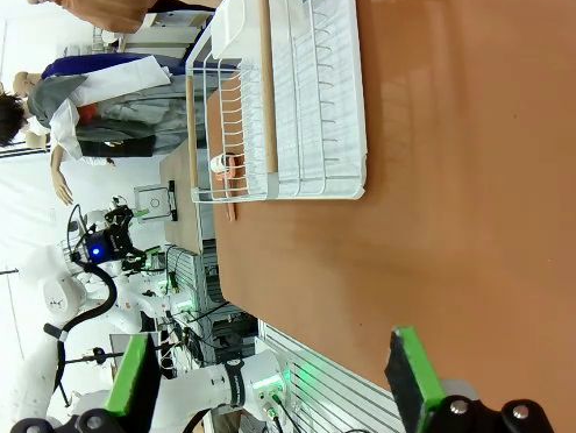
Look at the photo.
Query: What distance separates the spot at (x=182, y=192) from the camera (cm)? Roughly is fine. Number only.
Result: 234
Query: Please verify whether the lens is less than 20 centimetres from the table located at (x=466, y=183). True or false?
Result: False.
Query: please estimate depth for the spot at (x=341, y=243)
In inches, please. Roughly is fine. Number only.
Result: 25
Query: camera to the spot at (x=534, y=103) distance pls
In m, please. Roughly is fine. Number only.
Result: 0.32
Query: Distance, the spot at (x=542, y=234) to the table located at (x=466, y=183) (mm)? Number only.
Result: 102
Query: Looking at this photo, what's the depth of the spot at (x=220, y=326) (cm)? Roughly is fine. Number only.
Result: 240
